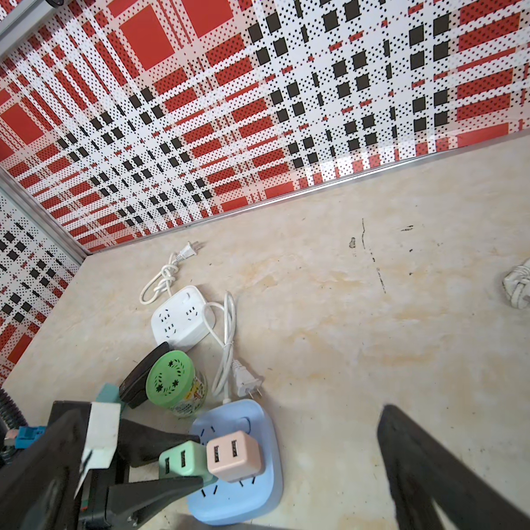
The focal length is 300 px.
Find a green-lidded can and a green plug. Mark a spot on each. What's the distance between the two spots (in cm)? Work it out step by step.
Green-lidded can: at (176, 387), depth ≈ 36.9 cm
Green plug: at (182, 460), depth ≈ 26.9 cm
Offset across the image ≈ 3.1 cm
Depth offset = 36.9 - 26.9 = 10.0 cm
Distance = √(offset across the image² + depth offset²) = √(3.1² + 10.0²) = 10.5 cm
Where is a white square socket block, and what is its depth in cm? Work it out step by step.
Location: (179, 328)
Edges: (156, 342), (206, 302)
Apparent size = √((206 - 156)² + (342 - 302)²) = 64 px
Real size ≈ 9.8 cm
Depth = focal length · real size / apparent size = 300 · 9.8 / 64 = 45.9 cm
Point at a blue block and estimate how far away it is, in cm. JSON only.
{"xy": [223, 503], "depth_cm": 28.1}
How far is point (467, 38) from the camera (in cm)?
43.1
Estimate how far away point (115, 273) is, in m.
0.737
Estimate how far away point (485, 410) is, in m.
0.265
